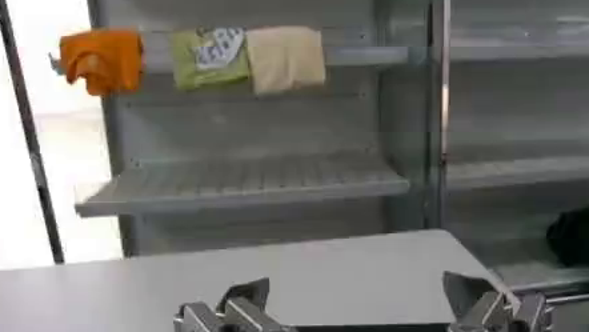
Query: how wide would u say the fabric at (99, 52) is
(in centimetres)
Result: 19.3
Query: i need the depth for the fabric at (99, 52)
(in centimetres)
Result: 105.6
